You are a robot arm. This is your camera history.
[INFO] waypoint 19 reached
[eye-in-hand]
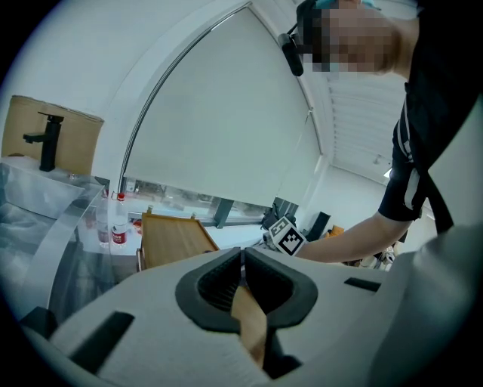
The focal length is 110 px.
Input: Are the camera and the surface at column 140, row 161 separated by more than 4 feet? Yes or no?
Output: no
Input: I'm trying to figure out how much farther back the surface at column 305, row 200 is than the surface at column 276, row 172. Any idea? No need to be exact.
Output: 5 feet
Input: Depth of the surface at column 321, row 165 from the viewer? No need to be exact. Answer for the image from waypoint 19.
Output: 10 feet
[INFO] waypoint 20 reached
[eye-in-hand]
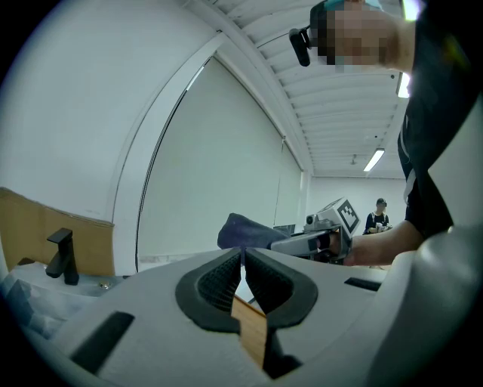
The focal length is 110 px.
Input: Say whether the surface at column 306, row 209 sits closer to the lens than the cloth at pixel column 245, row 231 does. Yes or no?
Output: no
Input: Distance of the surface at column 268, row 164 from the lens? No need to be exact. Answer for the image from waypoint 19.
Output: 4 feet
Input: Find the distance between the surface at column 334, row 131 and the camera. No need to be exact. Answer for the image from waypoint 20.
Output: 6 feet
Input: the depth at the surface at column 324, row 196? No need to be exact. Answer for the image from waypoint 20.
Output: 11 feet
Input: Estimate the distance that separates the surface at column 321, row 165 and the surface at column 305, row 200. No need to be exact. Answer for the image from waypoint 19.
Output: 4 feet
